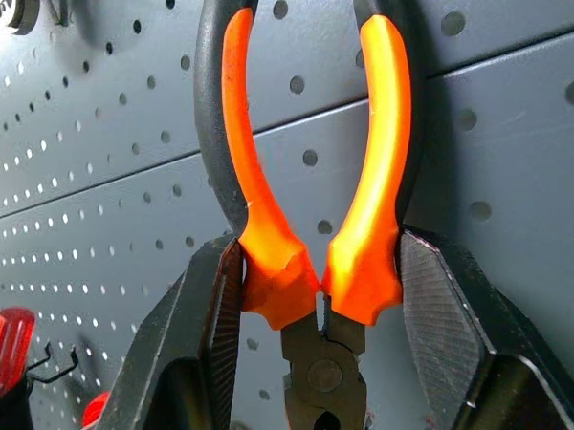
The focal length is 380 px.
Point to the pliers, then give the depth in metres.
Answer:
(280, 265), 0.086 metres

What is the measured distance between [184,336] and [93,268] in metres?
0.206

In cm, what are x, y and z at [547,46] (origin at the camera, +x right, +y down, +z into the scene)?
(6.3, -4.1, 9.1)

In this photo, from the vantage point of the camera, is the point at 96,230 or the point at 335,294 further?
the point at 96,230

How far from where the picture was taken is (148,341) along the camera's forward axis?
6.3cm

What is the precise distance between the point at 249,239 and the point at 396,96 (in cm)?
4.8

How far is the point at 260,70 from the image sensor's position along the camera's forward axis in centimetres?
13.9

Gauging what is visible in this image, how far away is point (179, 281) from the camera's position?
73 millimetres

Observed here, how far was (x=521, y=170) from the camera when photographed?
10.0 centimetres

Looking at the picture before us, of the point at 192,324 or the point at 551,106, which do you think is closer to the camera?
the point at 192,324

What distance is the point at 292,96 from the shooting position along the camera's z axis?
0.441 feet

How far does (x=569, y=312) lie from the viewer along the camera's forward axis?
0.102 metres

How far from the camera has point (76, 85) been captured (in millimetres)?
210

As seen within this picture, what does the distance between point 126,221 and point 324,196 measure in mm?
125

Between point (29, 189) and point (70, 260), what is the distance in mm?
65

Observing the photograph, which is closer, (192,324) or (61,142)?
(192,324)

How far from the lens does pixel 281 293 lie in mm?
87

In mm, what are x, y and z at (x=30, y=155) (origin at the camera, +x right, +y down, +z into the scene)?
(-177, -41, 257)
